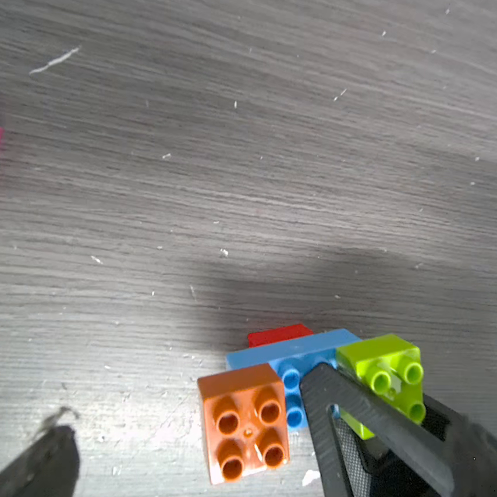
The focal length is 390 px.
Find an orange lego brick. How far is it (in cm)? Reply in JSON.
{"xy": [242, 394], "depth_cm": 15.5}
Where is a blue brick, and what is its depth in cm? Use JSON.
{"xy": [296, 355], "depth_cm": 17.5}
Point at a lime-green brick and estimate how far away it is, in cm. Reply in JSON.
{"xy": [382, 361], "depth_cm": 16.6}
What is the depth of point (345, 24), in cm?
21.4
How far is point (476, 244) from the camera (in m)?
0.246
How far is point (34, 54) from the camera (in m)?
0.174
